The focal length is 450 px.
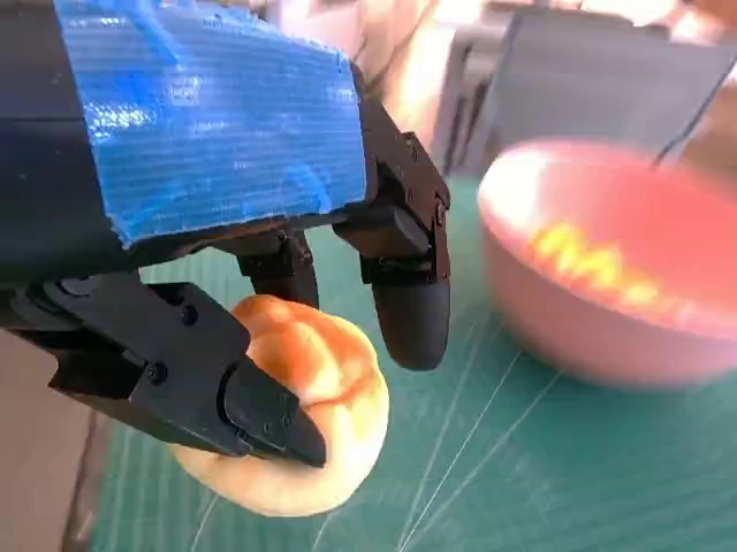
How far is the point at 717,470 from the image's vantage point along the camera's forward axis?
25.9 centimetres

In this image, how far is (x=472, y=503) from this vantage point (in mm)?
229

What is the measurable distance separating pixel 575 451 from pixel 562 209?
7.39 inches

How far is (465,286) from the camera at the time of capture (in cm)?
37.1

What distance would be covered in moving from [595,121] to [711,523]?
3.104 ft

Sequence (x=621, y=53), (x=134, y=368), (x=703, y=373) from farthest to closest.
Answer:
(x=621, y=53)
(x=703, y=373)
(x=134, y=368)

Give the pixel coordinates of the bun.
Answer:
[359, 431]

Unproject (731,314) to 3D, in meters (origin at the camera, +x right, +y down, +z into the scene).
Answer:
(0.227, 0.022, 0.278)

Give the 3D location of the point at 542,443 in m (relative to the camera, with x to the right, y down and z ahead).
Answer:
(0.102, 0.096, 0.261)

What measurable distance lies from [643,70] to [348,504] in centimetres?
103.2

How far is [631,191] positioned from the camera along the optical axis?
344 millimetres

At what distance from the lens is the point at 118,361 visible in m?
0.075

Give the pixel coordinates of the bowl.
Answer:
[610, 277]

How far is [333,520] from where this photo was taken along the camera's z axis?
215 mm

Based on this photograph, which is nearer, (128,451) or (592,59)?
(128,451)

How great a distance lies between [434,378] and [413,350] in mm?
144

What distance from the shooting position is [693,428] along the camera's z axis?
0.281m

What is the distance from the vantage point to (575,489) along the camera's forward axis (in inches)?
9.47

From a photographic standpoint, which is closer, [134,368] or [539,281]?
[134,368]
